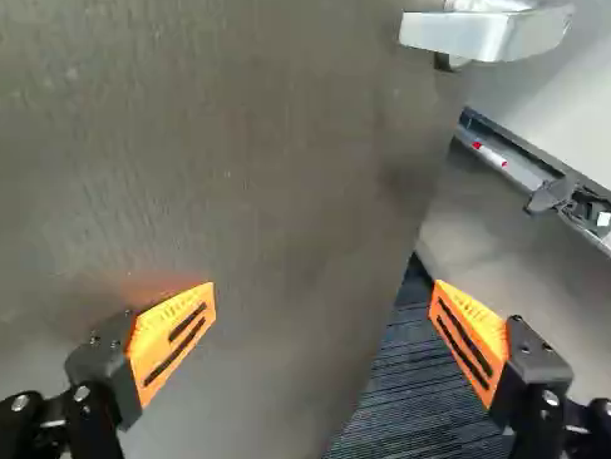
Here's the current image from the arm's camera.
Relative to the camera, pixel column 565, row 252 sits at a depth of 78.7 centimetres.
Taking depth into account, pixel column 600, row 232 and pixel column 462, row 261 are 63.7 centimetres apart.
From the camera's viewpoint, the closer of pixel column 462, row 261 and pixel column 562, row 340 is pixel column 562, row 340.
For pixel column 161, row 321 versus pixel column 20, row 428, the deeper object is pixel column 161, row 321.
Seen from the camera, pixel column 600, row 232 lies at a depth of 54.8 centimetres.
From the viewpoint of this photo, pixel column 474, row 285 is 110.7 centimetres away.
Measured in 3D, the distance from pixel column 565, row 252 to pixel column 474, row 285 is 35.8 centimetres.
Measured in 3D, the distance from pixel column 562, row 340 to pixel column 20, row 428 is 109.7 centimetres.
